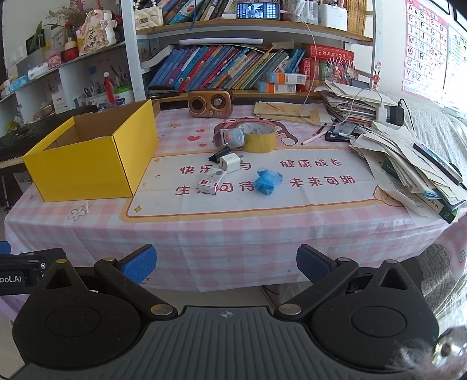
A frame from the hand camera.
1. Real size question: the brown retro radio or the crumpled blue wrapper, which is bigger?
brown retro radio
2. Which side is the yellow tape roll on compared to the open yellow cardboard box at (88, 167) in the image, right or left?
right
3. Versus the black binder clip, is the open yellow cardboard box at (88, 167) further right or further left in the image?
left
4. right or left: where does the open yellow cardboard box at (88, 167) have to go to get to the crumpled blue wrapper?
right
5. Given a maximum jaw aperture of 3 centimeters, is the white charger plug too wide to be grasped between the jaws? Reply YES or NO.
YES
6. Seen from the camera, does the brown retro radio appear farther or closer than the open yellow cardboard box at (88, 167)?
farther
